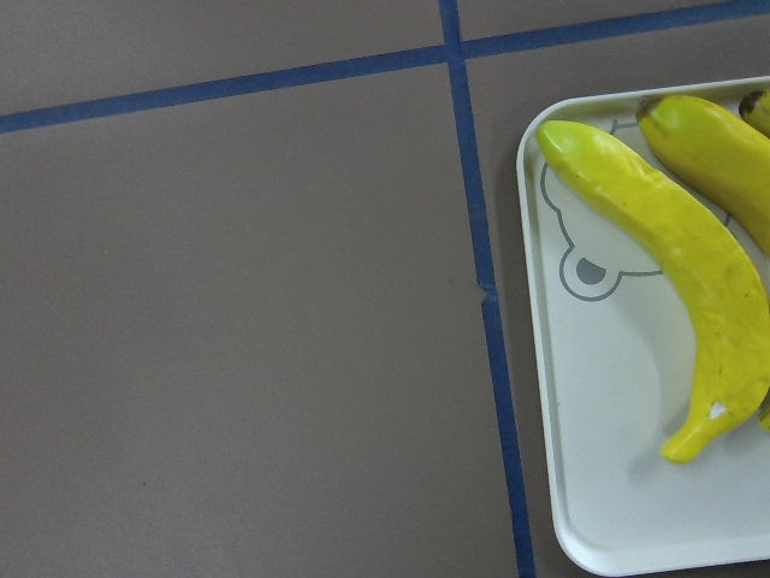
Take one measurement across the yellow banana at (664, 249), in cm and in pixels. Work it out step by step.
Physical size ~ 16.2 cm
Edges: (622, 143), (734, 426)
Size in the image = sqrt((734 - 622)**2 + (426 - 143)**2) = 304 px
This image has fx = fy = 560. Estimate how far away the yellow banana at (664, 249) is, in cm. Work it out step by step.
Depth = focal length * physical size / size in the image = 560 * 16.2 / 304 = 29.8 cm
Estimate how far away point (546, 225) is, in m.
0.315
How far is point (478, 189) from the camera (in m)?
0.316
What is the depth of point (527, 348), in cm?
32.0
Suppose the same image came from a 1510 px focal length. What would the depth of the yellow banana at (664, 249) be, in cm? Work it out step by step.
Depth = focal length * physical size / size in the image = 1510 * 16.2 / 304 = 80.5 cm
